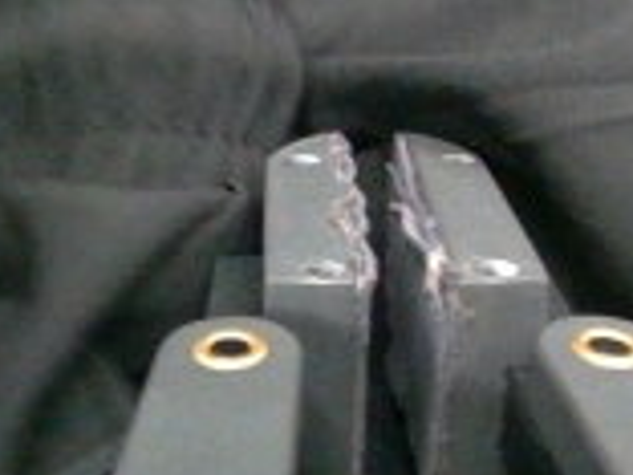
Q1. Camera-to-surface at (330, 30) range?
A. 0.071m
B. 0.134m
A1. B.

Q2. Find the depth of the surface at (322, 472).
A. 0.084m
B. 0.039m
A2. A.

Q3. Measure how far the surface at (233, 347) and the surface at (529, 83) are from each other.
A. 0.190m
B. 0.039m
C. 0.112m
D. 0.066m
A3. D.

